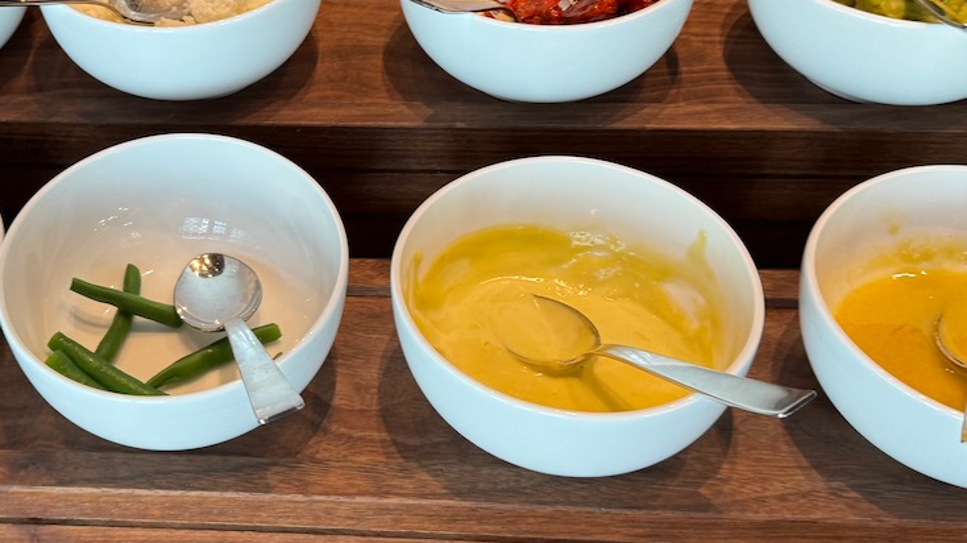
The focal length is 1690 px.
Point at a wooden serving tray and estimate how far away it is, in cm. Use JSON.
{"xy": [453, 486], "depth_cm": 61.5}
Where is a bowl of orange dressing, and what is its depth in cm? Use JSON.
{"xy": [571, 277], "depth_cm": 66.6}
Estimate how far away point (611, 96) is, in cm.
73.4
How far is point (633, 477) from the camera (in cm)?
61.8
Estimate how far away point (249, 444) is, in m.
0.63
